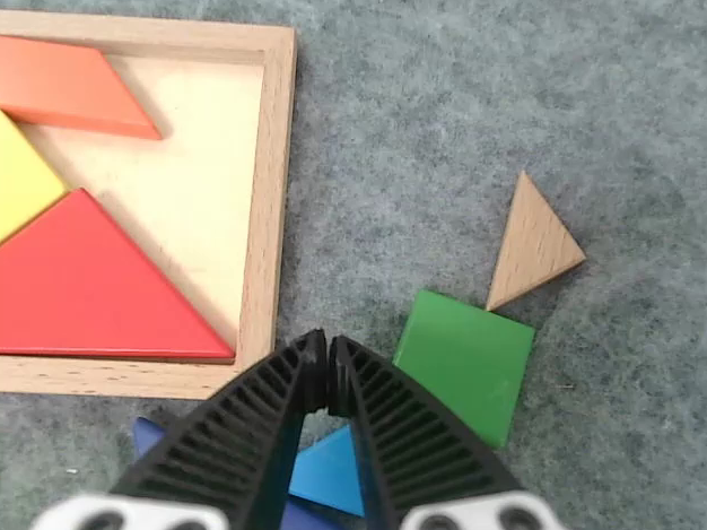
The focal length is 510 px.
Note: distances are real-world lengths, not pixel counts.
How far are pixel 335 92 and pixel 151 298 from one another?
0.306 feet

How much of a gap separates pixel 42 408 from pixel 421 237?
12.6 centimetres

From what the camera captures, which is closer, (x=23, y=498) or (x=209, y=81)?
(x=23, y=498)

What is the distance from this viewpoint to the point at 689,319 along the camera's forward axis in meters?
0.16

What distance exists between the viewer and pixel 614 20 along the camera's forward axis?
188 millimetres

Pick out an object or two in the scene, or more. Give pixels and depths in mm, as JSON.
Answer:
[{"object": "green square", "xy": [468, 361], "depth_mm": 147}, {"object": "red triangle", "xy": [86, 288], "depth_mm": 147}, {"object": "orange parallelogram", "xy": [68, 89], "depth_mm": 162}, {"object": "yellow triangle", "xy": [17, 181], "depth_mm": 153}, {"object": "plain wooden triangle", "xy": [531, 244], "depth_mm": 161}]

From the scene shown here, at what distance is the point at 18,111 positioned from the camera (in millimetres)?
161

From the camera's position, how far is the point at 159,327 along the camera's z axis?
14.6cm

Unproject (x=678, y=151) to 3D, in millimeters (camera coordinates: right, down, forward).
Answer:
(110, -38, 176)

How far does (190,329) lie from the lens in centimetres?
14.6

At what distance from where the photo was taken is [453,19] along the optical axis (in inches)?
7.38

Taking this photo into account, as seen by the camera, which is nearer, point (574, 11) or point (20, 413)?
point (20, 413)

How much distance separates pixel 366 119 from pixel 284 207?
44 mm

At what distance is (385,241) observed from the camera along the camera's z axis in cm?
16.7

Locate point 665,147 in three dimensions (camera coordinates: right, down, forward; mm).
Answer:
(106, -40, 176)

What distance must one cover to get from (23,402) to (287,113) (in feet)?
0.39

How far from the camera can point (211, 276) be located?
0.16 meters

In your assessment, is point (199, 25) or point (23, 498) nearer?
point (23, 498)
